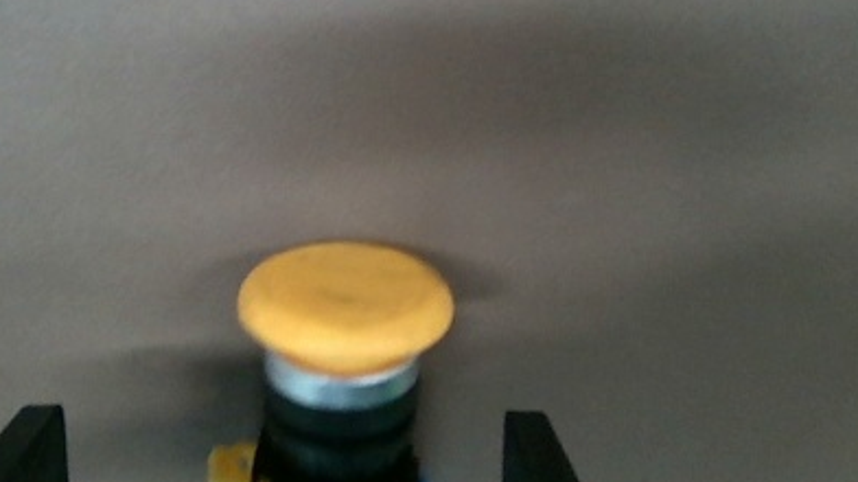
To aim at the yellow-orange cap, must I shift up or down in what my camera sees? Up
depth of the yellow-orange cap
(in metres) 0.148 metres
From the jaws, how far left or right is the yellow-orange cap in metres? Right: 0.010 metres
